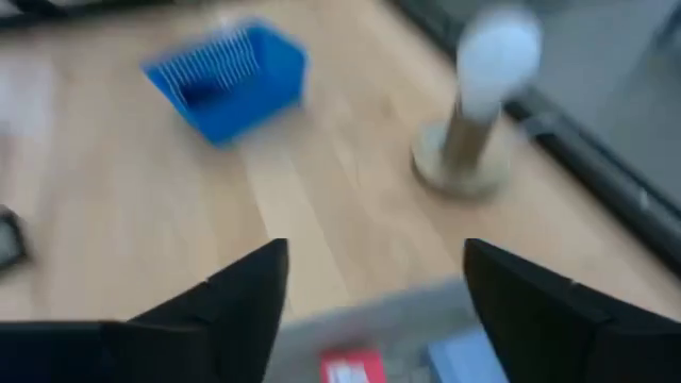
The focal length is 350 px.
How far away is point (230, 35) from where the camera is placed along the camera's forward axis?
16.18 inches

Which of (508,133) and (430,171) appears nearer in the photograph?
(430,171)

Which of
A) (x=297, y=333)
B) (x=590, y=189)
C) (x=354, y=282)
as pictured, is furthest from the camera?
(x=590, y=189)

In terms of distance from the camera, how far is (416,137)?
1.183 feet

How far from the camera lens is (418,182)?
0.346 metres

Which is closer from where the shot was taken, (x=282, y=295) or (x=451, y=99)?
(x=282, y=295)

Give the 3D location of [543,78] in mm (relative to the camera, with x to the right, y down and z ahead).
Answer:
(1039, -598, 1778)

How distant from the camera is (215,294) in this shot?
69 millimetres

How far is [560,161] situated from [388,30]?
313 mm

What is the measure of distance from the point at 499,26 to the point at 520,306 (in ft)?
0.749

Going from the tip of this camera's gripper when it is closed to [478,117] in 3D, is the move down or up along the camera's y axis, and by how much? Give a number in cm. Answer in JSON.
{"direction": "up", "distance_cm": 8.2}

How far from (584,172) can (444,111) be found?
0.159 metres

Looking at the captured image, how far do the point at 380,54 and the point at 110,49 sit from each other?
0.393m

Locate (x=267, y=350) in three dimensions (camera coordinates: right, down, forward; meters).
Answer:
(-0.019, 0.039, 0.086)

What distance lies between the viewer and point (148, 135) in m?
0.390

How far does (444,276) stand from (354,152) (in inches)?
6.22

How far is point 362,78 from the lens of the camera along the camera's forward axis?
1.478ft

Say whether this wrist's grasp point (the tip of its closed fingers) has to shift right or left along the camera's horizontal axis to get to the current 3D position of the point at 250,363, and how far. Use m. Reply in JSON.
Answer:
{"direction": "left", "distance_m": 0.031}

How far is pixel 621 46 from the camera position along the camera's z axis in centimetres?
194.3

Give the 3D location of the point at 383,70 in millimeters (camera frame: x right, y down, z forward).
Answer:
(55, -164, 460)

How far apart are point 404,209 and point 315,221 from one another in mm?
85

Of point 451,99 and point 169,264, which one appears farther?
point 451,99

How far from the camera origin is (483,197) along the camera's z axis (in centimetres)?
32.8

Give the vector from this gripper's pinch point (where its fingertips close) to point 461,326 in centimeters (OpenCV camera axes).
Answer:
(7.9, 8.1, 15.0)

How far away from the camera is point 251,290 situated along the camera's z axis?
75mm

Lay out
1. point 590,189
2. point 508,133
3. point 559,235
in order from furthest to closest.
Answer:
point 508,133 > point 590,189 > point 559,235

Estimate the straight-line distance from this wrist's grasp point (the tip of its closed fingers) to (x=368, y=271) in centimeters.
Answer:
18.6
